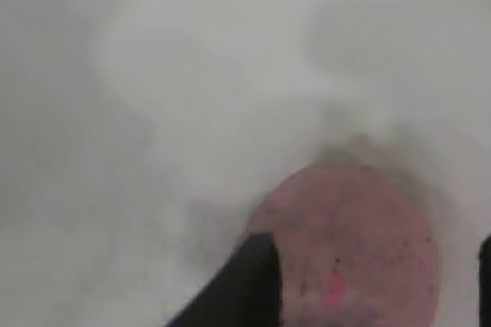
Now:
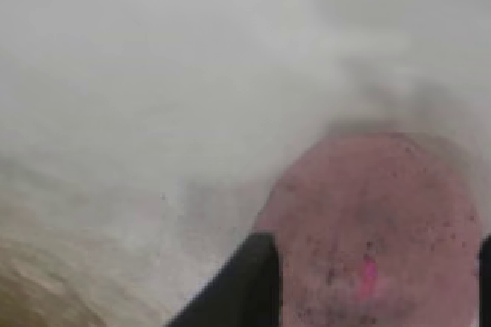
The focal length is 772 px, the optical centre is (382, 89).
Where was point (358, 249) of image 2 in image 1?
[328, 264]
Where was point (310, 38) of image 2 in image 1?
[287, 81]
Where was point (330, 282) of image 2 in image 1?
[302, 294]
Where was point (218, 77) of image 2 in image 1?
[203, 115]
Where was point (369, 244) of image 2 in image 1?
[338, 260]
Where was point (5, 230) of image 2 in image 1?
[1, 255]
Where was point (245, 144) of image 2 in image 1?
[226, 175]
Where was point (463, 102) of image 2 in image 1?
[423, 138]
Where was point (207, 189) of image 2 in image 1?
[191, 217]
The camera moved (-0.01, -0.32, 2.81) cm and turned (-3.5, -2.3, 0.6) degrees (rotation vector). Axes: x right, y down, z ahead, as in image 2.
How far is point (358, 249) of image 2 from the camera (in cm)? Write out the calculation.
In image 1: (328, 264)
Lens distortion: small
Without the rotation = (328, 264) rotated by (3.5, 2.3, -0.6) degrees = (361, 215)
Disparity in y = 215 - 249 = -34 px
Pixels from centre = 215 - 89 = 126 px
Depth = (focal length * move down - pixels from centre * move ahead) / disparity = (772 * (-0.32) - 126 * 2.81) / (-34) = (-247.04 - 354.06) / (-34) = -601.1 / (-34) = 17.7 cm
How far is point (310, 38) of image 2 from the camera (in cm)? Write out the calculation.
In image 1: (287, 81)
Lens distortion: small
Without the rotation = (287, 81) rotated by (3.5, 2.3, -0.6) degrees = (318, 35)
Disparity in x = 318 - 310 = 8 px, too small to triangulate
Depth by eye ≈ 23.0 cm
